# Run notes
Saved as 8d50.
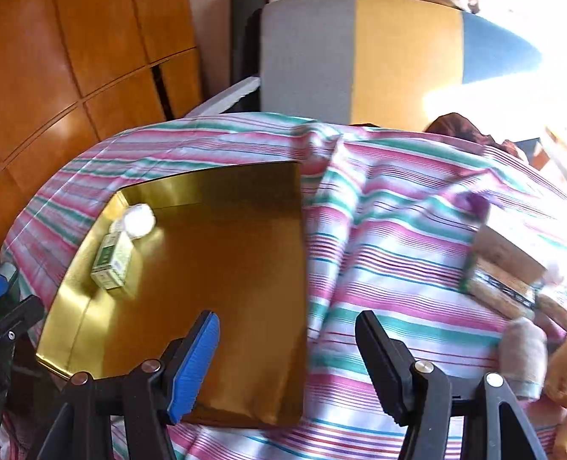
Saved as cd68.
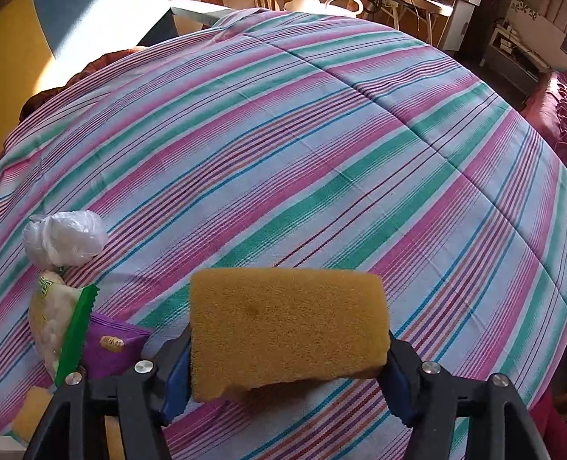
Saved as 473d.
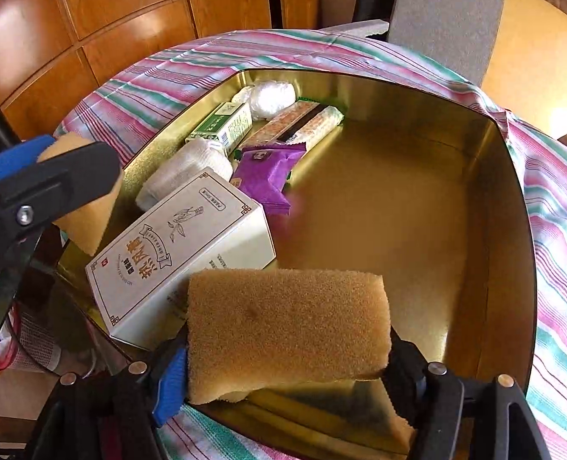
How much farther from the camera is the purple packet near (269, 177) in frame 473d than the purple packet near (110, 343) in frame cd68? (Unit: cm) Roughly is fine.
6 cm.
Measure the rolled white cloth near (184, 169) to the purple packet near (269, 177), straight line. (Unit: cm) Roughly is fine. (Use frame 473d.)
6 cm.
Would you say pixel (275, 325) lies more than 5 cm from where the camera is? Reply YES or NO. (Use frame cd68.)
YES.
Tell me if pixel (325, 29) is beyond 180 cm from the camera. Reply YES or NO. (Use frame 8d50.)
NO.
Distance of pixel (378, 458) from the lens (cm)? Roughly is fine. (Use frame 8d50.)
13 cm.
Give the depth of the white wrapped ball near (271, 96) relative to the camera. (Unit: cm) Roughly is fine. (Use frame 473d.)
25 cm.
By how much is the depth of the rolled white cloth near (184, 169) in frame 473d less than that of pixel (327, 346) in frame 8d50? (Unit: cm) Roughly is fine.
3 cm.
